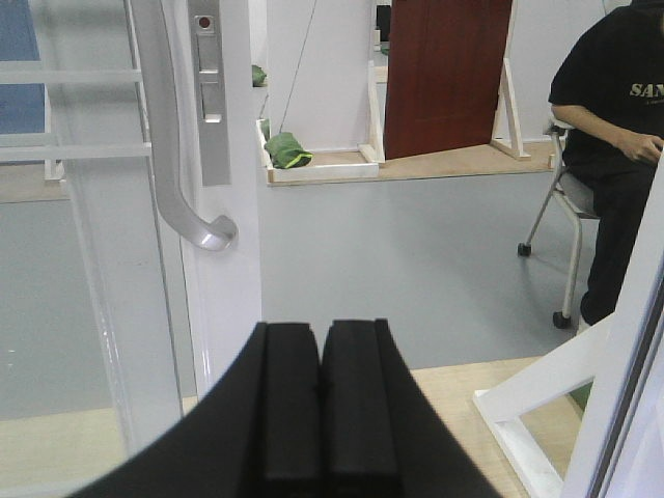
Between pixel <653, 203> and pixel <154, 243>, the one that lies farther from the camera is pixel <653, 203>.
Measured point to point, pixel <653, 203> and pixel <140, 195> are 61.9 cm apart.
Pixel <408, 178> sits 285.2 cm from the camera.
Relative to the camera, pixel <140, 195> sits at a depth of 50.9 cm.
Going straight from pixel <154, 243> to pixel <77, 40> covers 20.2 cm.
